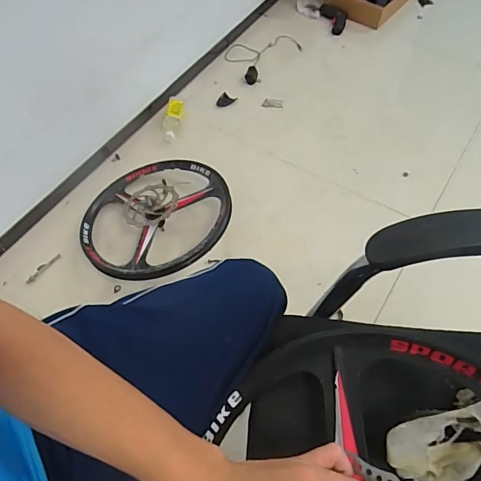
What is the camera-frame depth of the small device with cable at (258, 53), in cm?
162.5
